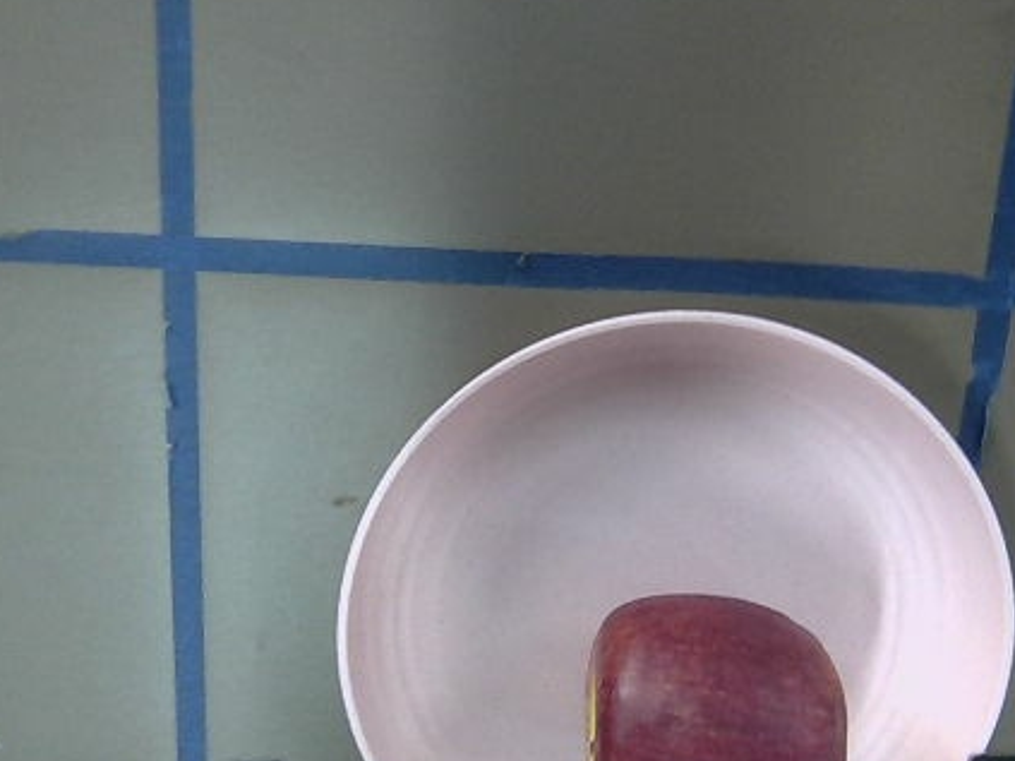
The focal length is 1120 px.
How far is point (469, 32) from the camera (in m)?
0.310
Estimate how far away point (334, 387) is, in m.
0.338
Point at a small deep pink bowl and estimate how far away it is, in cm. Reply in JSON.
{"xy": [646, 454], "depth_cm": 33.6}
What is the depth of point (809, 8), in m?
0.306
